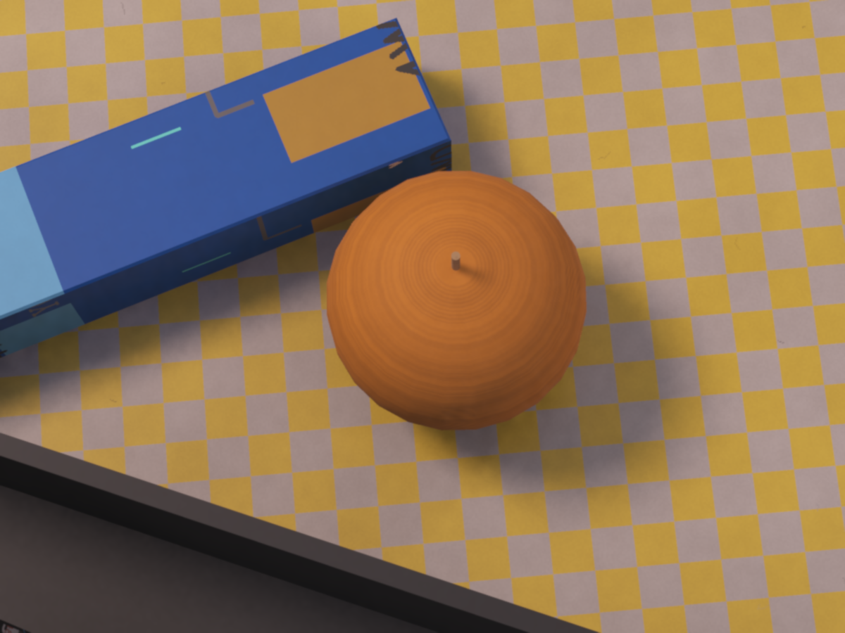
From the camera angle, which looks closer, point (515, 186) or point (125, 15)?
point (515, 186)

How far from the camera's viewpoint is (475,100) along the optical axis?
67.9cm

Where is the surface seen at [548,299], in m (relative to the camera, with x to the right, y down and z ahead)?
(0.036, -0.005, 0.596)

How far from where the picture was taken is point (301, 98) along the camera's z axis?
2.103ft

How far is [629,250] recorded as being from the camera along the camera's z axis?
2.180ft

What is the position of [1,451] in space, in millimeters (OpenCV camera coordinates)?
(-116, 37, 574)

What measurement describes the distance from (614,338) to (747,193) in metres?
0.07

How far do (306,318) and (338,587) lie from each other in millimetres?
96

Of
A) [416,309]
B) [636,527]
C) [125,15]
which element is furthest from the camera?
[125,15]

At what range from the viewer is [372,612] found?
2.075 ft

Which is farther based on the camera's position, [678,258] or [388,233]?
[678,258]

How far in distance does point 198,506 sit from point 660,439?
0.515 ft

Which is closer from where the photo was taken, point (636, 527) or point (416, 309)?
point (416, 309)

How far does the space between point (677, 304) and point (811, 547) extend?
0.284 ft

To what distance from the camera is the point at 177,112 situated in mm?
641

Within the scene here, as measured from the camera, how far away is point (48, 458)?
1.882ft

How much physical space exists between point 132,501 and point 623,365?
168mm

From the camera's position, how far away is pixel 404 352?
1.943 ft

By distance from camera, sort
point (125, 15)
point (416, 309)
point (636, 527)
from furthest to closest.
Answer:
point (125, 15) > point (636, 527) > point (416, 309)

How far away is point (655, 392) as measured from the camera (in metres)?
0.65

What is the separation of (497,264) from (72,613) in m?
0.17

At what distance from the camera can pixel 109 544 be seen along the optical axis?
640 mm

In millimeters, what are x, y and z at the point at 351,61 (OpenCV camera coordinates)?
(-22, -79, 644)
